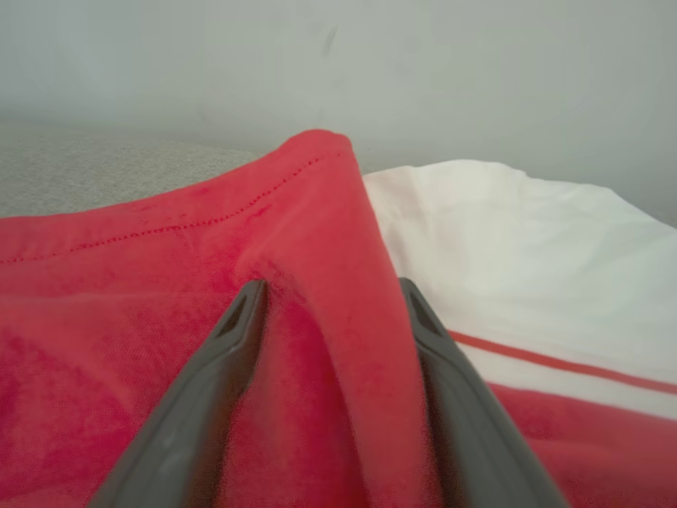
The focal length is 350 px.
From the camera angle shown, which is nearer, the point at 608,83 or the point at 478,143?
the point at 608,83

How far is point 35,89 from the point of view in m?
0.337

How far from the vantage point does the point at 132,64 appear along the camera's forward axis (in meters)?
0.291

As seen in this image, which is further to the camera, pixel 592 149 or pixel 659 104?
pixel 592 149

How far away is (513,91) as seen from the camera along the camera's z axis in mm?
230

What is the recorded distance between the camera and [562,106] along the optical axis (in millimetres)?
228

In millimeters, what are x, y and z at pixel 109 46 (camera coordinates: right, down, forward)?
(-184, -166, 285)

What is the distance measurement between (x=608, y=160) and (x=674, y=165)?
0.042m

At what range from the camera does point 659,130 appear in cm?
22.0

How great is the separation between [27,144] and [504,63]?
0.289 meters

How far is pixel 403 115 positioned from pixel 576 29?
112 mm

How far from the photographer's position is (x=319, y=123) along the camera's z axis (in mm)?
288

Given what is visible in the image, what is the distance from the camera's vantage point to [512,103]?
23.6cm

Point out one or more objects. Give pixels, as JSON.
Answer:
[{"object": "white panel", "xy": [559, 268]}]

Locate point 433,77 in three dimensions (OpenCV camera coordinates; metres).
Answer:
(0.064, -0.117, 0.238)

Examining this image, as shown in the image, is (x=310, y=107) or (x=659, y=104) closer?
(x=659, y=104)

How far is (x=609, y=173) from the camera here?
25.1 cm

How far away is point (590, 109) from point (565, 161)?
0.040 m
